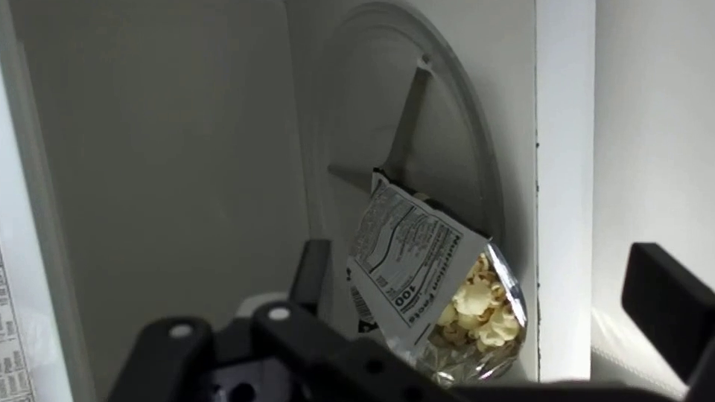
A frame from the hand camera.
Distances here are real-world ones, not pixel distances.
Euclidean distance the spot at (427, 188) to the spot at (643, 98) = 5.8 inches
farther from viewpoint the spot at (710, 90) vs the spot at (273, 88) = The spot at (273, 88)
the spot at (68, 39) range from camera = 18.4 inches
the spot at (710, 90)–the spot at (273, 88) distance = 15.5 inches
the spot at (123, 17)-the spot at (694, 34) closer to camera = The spot at (694, 34)
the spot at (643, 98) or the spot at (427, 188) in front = The spot at (643, 98)
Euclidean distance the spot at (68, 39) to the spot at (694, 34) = 18.0 inches
